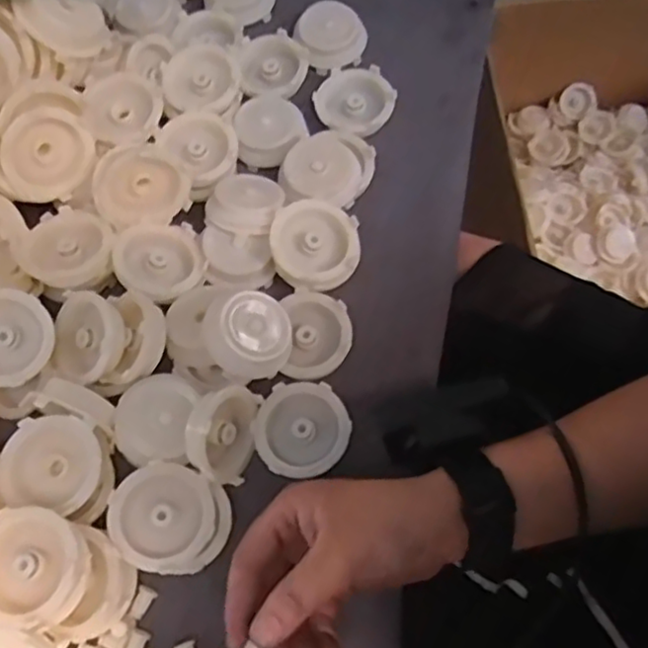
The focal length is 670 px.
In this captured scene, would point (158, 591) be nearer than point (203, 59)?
Yes

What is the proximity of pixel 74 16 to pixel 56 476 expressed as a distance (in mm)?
270

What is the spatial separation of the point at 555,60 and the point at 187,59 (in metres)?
0.756

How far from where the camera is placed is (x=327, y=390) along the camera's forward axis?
0.390m

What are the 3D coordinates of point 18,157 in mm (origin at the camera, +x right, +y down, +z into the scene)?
(-180, -98, 394)

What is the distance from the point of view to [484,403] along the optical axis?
0.341 metres

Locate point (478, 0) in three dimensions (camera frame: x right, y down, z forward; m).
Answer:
(0.119, -0.248, 0.511)

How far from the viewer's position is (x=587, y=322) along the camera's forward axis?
572mm

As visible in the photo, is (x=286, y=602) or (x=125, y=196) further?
(x=125, y=196)

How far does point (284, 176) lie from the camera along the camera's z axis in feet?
1.415

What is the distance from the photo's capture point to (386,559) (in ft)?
0.993

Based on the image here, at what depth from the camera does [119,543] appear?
345mm

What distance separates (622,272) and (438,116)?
1.861 ft

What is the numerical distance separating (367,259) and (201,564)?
0.715 feet

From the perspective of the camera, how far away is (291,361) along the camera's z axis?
0.410m

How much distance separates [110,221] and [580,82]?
2.942ft

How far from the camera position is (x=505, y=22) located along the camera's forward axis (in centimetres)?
96.5

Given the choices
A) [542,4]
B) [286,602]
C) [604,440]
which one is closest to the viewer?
[286,602]

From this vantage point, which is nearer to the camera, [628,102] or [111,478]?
[111,478]

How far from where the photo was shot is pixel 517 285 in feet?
1.959

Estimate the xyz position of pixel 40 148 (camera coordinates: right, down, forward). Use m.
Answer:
(-0.172, -0.107, 0.406)

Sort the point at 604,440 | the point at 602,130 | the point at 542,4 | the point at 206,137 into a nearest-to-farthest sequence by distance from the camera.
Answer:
the point at 604,440
the point at 206,137
the point at 542,4
the point at 602,130

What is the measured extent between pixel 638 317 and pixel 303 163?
33.0cm
